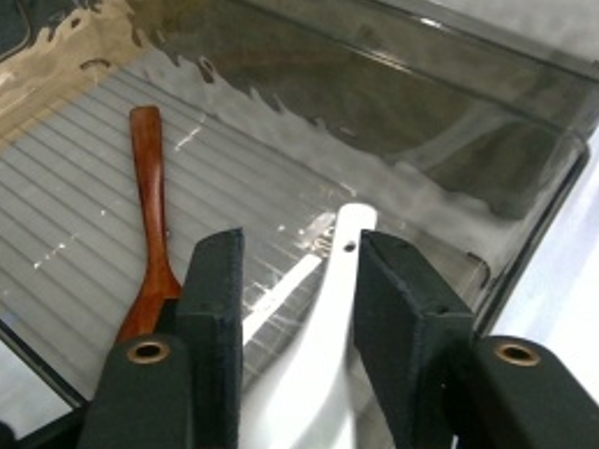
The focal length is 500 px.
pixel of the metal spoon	not visible
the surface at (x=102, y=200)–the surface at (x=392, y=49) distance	14.7 centimetres
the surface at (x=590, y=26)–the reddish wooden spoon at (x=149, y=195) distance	27.1 centimetres
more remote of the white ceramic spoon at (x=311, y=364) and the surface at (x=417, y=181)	the surface at (x=417, y=181)
